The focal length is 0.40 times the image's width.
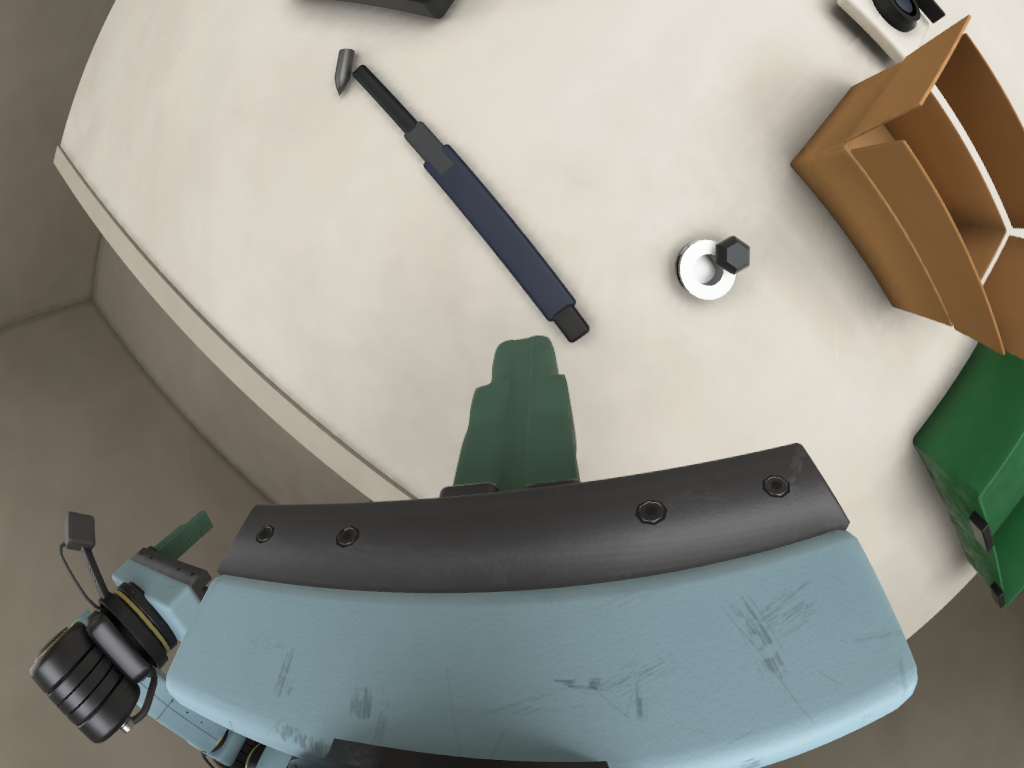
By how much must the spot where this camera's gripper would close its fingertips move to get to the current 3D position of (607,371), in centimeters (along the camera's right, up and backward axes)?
(7.8, 0.3, -20.5)

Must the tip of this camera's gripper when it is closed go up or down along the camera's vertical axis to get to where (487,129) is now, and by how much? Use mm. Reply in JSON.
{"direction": "up", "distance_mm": 207}

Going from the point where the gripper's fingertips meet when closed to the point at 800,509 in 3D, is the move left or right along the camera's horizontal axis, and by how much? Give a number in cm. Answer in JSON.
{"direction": "right", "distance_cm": 3.7}

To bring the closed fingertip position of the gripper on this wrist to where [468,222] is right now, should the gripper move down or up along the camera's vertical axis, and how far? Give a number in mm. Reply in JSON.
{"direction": "up", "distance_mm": 130}

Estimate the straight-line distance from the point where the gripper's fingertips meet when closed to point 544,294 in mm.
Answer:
197

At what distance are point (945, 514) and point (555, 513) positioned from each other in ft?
2.243

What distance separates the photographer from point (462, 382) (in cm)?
38.4

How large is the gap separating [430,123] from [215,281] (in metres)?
0.317

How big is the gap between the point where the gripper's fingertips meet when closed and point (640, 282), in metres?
0.216

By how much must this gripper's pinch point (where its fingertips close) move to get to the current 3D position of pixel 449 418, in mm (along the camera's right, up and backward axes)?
(-67, -42, -247)

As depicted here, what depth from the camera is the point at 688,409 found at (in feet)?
1.165

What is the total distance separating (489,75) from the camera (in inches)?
11.27

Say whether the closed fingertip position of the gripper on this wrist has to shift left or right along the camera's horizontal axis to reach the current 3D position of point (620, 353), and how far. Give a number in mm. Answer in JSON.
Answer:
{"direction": "right", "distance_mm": 88}

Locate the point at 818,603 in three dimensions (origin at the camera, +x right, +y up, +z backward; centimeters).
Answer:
(3.7, -2.7, -3.6)

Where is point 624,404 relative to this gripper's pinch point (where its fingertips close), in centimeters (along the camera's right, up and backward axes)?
(9.6, -2.7, -21.2)

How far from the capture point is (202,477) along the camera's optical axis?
1.407 metres

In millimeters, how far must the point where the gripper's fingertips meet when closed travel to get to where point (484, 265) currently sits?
216

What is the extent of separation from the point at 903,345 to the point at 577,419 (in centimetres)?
36.2

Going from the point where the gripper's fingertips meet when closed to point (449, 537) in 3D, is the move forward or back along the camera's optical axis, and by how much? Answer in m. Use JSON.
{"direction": "back", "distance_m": 0.091}

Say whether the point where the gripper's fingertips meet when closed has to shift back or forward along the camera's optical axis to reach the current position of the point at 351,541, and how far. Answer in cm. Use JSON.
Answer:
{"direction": "back", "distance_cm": 8.9}
